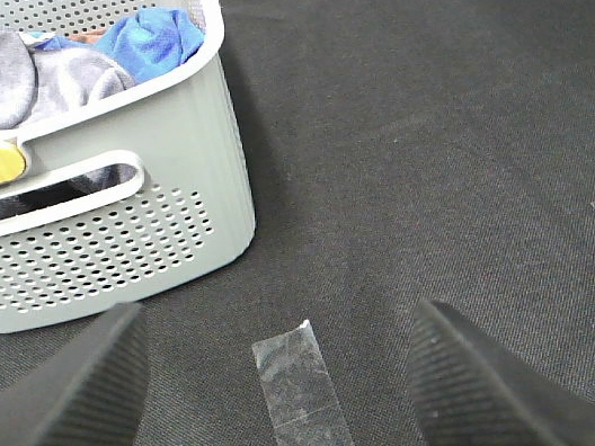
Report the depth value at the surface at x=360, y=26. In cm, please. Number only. 62.0
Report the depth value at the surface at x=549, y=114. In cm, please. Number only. 50.4
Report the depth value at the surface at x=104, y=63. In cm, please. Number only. 49.0
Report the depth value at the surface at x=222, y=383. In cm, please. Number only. 38.6
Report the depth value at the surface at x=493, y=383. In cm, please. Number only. 8.7
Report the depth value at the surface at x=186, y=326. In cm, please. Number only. 41.5
